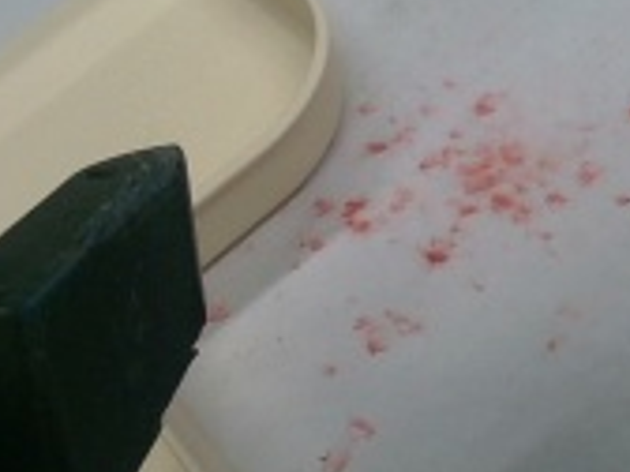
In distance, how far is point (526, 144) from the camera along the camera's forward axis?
0.532 ft

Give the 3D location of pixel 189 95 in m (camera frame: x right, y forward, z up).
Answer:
(-0.028, 0.199, 0.033)

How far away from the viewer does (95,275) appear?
0.275 feet

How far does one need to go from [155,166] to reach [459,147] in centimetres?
8.2

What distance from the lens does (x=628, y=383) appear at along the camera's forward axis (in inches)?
5.13

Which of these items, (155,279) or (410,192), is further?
(410,192)

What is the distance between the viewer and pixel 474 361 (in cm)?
14.2

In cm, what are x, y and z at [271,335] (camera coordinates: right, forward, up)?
(-0.7, 15.9, -1.9)

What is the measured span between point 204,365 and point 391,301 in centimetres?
3.8

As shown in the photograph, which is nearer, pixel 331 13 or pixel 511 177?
pixel 511 177

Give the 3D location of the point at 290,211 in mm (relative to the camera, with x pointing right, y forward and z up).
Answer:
(-4, 173, 5)

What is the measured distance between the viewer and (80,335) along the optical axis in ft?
0.265

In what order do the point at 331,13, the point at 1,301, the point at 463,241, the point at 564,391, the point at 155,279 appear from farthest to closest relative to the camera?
1. the point at 331,13
2. the point at 463,241
3. the point at 564,391
4. the point at 155,279
5. the point at 1,301

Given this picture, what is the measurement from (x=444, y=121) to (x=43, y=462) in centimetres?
11.7

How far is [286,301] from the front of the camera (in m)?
0.162

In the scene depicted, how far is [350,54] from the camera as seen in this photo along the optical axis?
192mm

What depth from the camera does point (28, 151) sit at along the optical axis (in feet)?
0.680

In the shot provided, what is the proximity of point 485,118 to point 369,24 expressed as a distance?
0.043 meters

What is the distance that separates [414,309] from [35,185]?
3.86 inches

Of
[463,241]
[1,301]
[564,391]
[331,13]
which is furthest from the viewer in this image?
[331,13]

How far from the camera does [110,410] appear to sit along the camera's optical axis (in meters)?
0.086

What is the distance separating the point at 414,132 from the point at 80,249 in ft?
0.338

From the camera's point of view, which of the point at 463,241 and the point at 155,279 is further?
the point at 463,241
